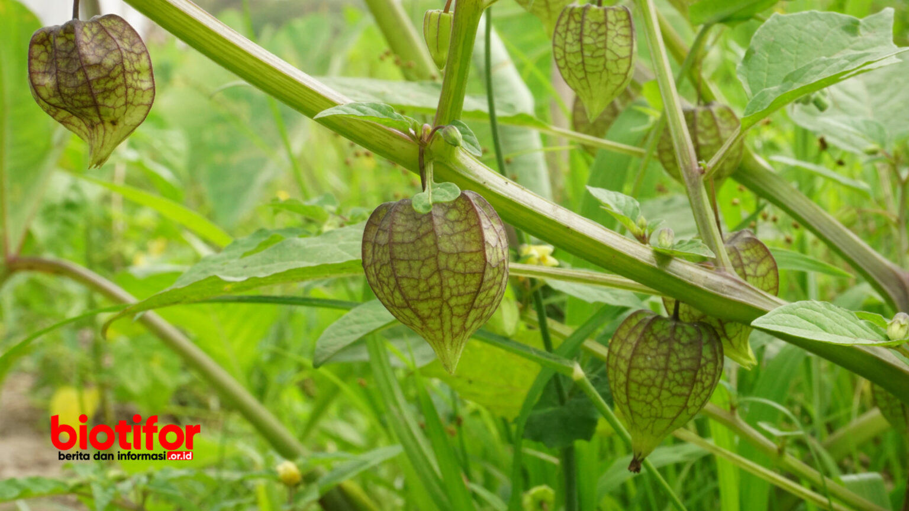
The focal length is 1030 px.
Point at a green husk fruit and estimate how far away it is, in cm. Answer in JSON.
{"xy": [437, 267], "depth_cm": 17.3}
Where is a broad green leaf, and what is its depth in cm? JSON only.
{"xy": [262, 265], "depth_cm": 22.0}
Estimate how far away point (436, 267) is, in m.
0.173
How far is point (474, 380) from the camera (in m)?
0.304
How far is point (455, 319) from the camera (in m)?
0.178
